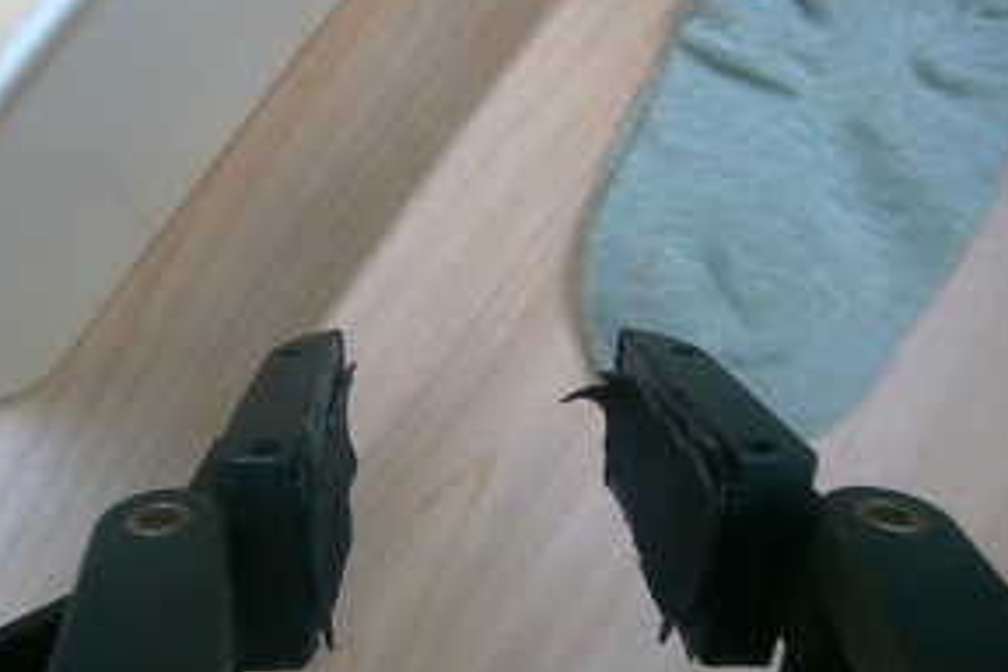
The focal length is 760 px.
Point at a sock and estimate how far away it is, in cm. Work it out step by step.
Location: (827, 124)
Opposite edges: (649, 84), (967, 238)
Span in the image = √((967 - 649)² + (238 - 84)²) = 353 px
True span ≈ 8.8 cm
Distance from the camera = focal length × true span / span in the image = 760 × 8.8 / 353 = 18.9 cm
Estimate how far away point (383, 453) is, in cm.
17.2
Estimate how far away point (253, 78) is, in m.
0.17
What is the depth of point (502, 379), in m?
0.18
